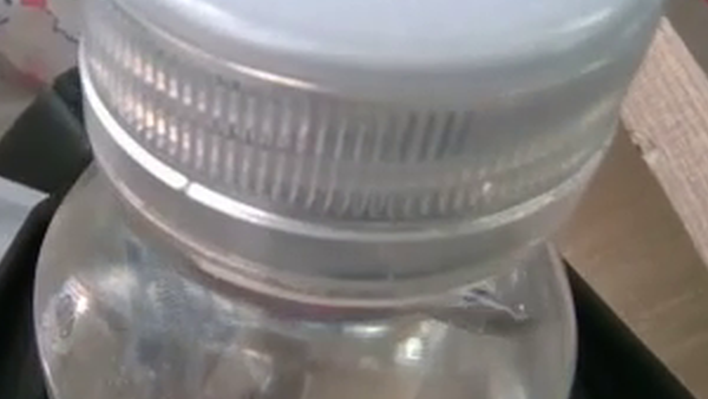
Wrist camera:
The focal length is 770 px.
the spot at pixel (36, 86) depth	15.8 inches
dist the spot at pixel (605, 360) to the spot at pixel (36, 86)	14.9 inches
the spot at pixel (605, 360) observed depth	3.7 inches
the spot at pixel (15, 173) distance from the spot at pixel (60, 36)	4.6 inches
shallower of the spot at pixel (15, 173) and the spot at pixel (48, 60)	the spot at pixel (15, 173)
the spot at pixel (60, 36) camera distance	15.1 inches
